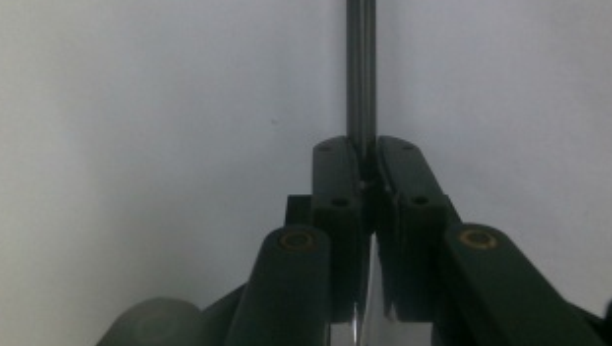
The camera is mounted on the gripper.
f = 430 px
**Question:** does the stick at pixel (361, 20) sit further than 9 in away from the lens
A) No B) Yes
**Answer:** A)

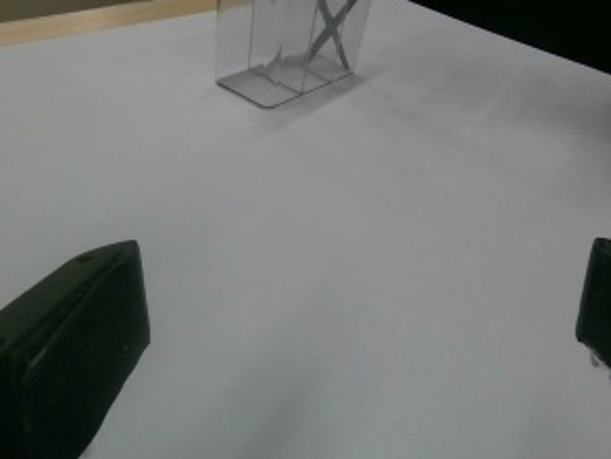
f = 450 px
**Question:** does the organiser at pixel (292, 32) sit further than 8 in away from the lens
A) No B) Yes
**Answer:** B)

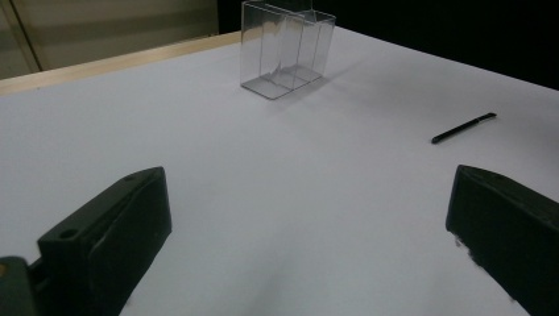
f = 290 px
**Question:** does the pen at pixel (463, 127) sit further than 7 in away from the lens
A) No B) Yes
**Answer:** B)

